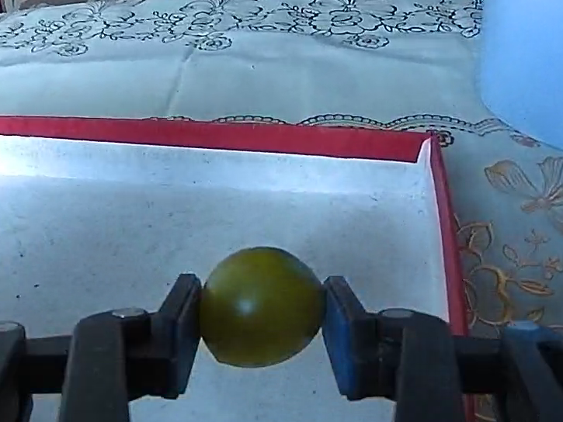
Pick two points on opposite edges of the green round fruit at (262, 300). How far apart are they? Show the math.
Physical span ≈ 2.8 cm
Edges: (262, 247), (262, 367)
Span in the image = 367 − 247 = 120 px
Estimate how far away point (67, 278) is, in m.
0.234
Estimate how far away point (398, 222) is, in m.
0.249
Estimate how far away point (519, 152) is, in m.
0.292
